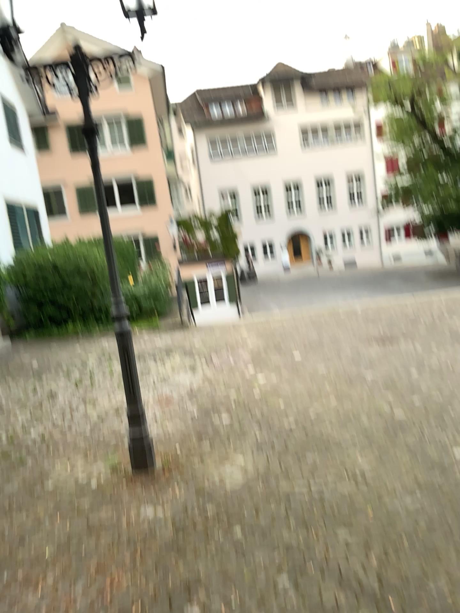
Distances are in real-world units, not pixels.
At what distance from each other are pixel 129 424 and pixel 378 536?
6.53 ft

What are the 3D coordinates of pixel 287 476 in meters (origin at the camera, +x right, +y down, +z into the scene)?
(0.40, 1.21, 3.62)

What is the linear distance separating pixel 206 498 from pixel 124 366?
112cm

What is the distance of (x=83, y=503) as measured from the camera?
3.56m

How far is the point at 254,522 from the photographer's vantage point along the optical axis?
9.86 ft

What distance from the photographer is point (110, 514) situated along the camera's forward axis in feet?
10.9

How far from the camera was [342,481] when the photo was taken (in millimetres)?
3453

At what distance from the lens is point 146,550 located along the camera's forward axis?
9.25 ft

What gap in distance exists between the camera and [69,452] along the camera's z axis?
4629mm

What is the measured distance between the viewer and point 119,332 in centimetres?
370

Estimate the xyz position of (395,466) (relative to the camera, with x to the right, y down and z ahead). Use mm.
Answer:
(1151, 1137, 3594)

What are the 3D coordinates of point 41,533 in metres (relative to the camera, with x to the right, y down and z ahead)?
(-1.18, 1.42, 3.17)

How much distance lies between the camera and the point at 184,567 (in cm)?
261

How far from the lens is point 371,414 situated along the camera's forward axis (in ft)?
15.7
